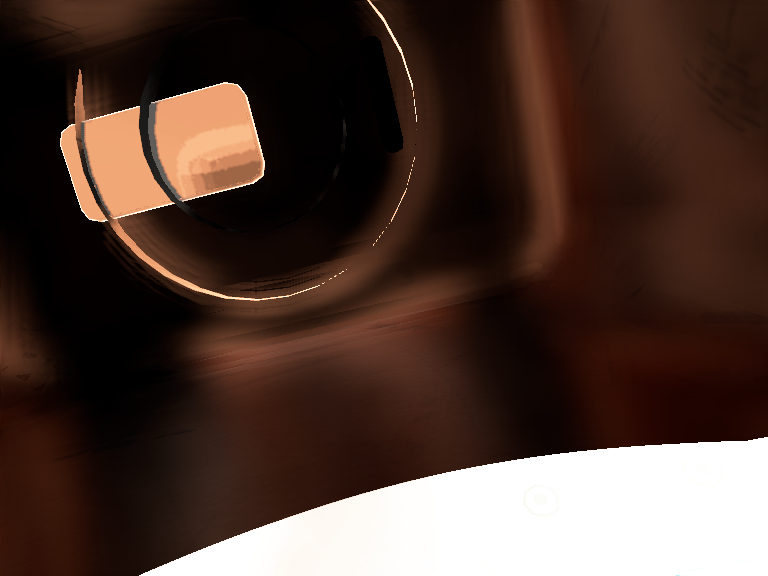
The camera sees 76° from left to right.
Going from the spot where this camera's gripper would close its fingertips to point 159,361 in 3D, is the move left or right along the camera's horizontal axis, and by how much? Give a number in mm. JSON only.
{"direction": "left", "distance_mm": 24}

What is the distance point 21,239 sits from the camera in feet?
0.200

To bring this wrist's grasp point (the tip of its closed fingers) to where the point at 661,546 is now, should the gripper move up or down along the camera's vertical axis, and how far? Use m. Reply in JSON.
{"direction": "down", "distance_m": 0.028}

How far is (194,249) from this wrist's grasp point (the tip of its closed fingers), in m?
0.100

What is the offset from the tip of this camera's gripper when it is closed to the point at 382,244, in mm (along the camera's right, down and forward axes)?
(3, -8, -99)

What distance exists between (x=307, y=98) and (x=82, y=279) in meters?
0.037

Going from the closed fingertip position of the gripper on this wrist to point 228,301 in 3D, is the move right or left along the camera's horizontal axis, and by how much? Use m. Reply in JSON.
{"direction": "left", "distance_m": 0.017}

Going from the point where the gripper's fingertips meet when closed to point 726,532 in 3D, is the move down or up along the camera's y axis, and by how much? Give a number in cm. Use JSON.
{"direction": "down", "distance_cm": 2.6}

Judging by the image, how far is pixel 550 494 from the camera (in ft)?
0.213

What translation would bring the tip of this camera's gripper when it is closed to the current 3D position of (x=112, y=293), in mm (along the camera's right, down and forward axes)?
(-32, -2, -96)

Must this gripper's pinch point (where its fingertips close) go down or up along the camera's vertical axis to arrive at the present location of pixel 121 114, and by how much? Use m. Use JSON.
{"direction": "up", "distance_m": 0.023}

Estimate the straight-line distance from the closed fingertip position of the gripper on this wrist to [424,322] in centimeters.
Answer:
11.0

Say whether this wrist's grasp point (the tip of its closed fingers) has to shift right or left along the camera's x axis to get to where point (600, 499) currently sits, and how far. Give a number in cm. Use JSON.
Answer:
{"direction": "right", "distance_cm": 3.1}

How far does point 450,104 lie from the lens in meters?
0.058

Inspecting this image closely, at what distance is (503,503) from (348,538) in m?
0.030

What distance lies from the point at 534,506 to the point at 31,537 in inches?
2.28

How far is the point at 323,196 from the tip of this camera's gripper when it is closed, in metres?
0.100

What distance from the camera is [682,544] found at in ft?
0.186

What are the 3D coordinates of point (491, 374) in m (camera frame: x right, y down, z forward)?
(0.007, 0.005, 0.030)

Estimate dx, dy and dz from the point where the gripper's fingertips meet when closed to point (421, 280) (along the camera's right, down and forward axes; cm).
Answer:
(0.7, -0.3, -10.0)
